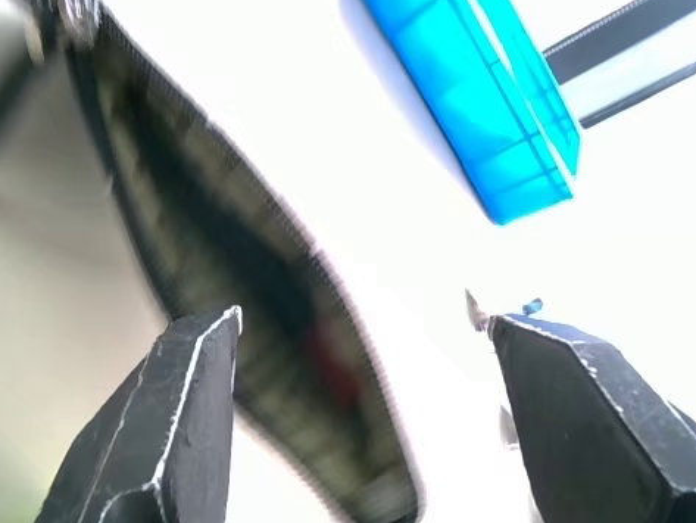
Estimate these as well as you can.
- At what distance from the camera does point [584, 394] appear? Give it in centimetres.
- 7.3 cm
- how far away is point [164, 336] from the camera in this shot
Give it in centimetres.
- 8.0 cm
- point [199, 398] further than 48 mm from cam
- Yes
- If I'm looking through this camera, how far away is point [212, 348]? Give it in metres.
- 0.080 m
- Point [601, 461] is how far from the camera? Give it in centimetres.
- 6.9 cm
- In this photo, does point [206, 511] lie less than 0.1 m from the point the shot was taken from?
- Yes
